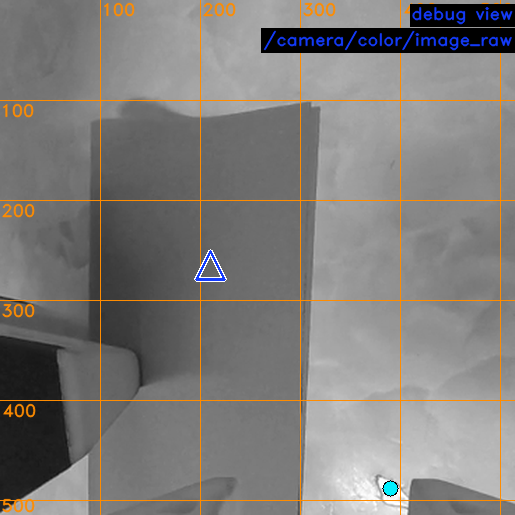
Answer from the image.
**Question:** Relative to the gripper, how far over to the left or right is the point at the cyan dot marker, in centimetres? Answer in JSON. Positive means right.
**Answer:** {"right_cm": 1.8}

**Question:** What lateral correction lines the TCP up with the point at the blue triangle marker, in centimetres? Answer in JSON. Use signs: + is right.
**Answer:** {"right_cm": -3.7}

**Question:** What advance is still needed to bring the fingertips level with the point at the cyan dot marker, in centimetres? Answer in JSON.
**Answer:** {"answer_cm": 4.3}

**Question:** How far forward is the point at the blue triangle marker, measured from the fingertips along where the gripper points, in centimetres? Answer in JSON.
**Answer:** {"answer_cm": 10.2}

